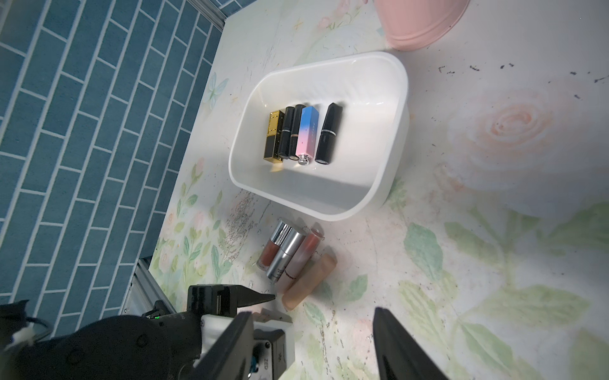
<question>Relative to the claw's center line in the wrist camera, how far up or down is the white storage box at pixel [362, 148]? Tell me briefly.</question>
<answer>0.7 inches up in the tool frame.</answer>
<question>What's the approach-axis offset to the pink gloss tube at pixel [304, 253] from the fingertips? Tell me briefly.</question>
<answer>About 6.1 inches.</answer>
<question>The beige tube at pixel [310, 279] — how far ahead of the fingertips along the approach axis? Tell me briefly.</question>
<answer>5.1 inches in the pointing direction.</answer>
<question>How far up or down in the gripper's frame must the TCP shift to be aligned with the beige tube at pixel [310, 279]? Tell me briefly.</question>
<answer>The gripper should go 4.5 inches down.</answer>
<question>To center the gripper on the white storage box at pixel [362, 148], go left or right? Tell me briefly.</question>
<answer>right</answer>
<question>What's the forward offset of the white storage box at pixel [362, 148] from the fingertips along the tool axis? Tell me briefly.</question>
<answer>I'd say 8.3 inches.</answer>
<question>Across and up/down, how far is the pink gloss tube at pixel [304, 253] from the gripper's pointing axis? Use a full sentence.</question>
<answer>It's 0.2 inches to the left and 3.8 inches down in the gripper's frame.</answer>
